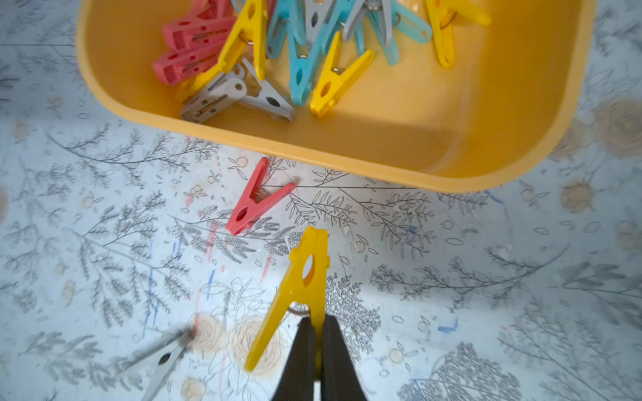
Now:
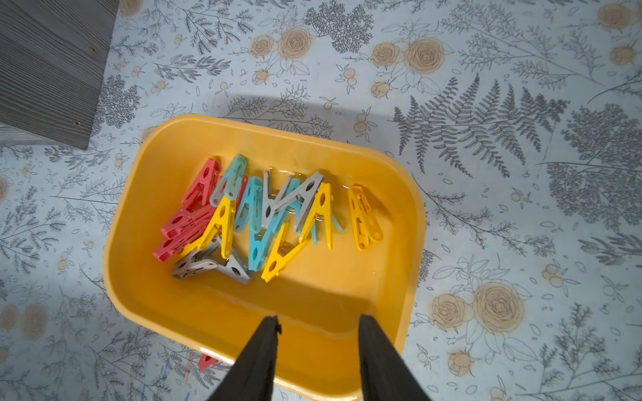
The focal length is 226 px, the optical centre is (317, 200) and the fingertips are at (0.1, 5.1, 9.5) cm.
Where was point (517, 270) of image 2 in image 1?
out of view
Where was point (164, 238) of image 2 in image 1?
[167, 48]
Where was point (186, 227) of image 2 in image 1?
[198, 40]
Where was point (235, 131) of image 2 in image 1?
out of view
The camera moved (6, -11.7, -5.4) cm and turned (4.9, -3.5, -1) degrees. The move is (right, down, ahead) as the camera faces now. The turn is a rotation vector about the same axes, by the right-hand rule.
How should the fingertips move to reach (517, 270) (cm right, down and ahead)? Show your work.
In image 1: out of view, so can't triangulate
Depth by eye ≈ 19.8 cm
Right of the camera ≈ 17.6 cm
Down from the camera ≈ 5.7 cm
From the fingertips = (right, down, depth) - fingertips = (17.6, 5.7, 19.8) - (0.1, 5.1, 9.5) = (17.5, 0.6, 10.3) cm
Would the fingertips close on that exact spot? no
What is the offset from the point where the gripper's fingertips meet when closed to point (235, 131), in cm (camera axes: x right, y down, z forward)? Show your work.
In image 1: out of view, so can't triangulate
Depth by eye ≈ 19.8 cm
Right of the camera ≈ -7.2 cm
Down from the camera ≈ -5.6 cm
From the fingertips = (right, down, depth) - fingertips = (-7.2, -5.6, 19.8) - (0.1, 5.1, 9.5) = (-7.3, -10.7, 10.3) cm
Would the fingertips close on that exact spot? no
